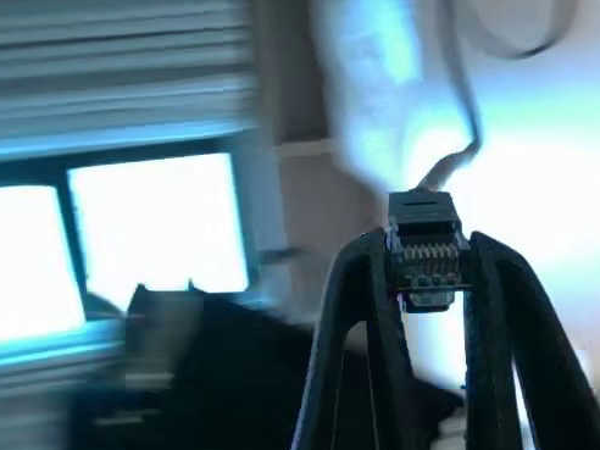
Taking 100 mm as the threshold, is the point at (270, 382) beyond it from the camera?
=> yep
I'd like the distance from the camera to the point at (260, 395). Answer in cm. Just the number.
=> 25
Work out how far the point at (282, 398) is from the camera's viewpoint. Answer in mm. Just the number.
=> 250
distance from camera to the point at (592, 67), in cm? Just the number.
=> 59
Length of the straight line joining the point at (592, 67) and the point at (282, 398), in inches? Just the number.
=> 17
